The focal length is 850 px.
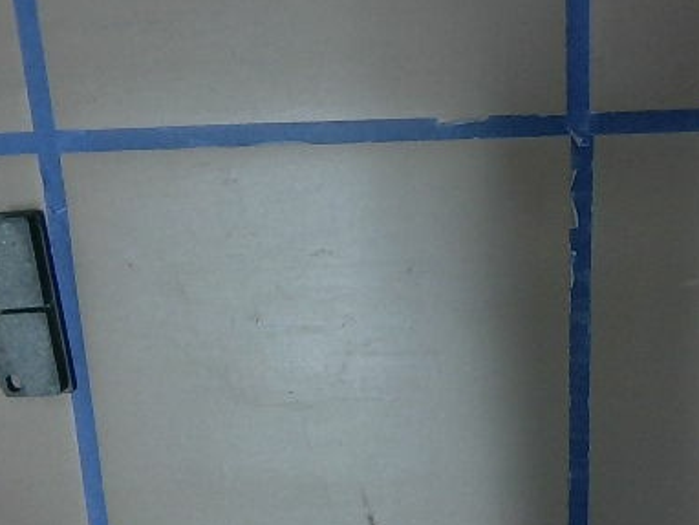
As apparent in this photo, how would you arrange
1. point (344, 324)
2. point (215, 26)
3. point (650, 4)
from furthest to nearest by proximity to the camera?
1. point (344, 324)
2. point (215, 26)
3. point (650, 4)

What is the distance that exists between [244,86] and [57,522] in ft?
0.794

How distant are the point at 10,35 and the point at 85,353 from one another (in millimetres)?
149

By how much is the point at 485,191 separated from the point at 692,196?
3.65 inches

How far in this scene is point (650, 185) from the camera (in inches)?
14.50

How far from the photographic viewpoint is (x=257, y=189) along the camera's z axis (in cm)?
39.2

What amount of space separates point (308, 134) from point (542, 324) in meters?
0.139

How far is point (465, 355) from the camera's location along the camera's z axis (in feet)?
1.309

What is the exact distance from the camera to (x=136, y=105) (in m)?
0.390

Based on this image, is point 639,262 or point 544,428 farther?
point 544,428

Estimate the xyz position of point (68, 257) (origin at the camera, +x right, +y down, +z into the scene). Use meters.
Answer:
(-0.130, -0.003, 0.411)

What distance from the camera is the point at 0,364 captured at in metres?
0.423

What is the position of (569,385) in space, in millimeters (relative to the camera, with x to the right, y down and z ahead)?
(105, 58, 396)

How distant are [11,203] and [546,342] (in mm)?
256

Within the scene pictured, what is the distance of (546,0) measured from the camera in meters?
0.356

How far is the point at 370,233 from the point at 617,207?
113 mm

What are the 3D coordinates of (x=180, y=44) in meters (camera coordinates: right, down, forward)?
(-0.074, -0.095, 0.381)

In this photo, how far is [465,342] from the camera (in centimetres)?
39.7

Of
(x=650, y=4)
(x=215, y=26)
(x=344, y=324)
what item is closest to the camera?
(x=650, y=4)

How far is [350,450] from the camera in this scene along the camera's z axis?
418 mm

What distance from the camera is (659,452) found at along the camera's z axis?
0.398 m

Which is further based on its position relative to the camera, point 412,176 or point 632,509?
point 632,509

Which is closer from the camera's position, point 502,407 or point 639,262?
point 639,262
